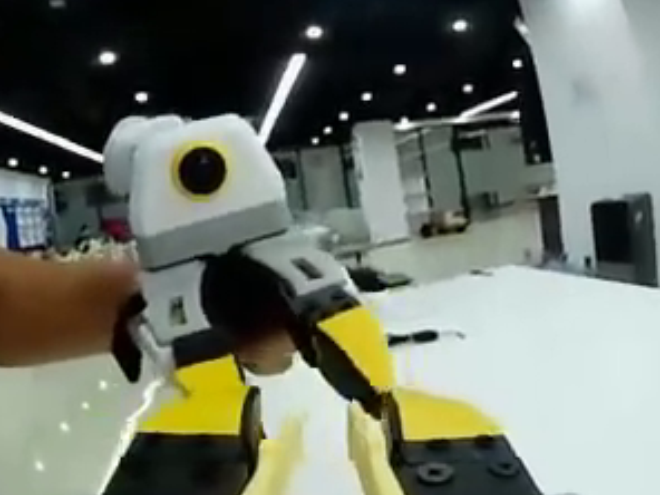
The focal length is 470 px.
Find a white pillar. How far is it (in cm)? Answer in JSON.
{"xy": [375, 154], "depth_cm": 586.1}
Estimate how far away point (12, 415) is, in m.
2.54
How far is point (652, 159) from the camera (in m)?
2.36
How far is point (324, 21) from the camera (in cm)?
380.1
